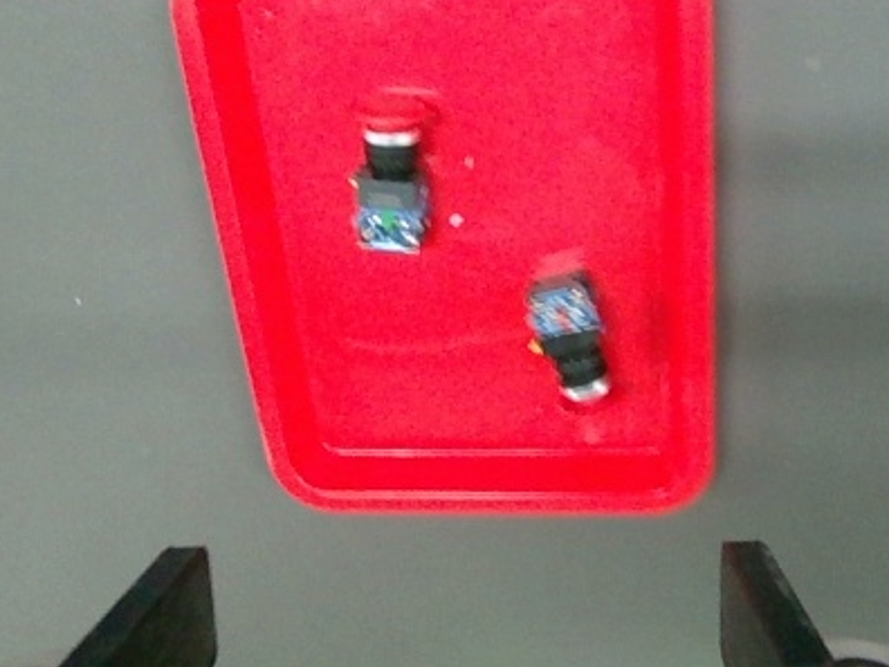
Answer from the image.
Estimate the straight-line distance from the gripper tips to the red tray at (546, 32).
Approx. 13.2 in
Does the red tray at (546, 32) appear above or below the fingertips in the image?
Above
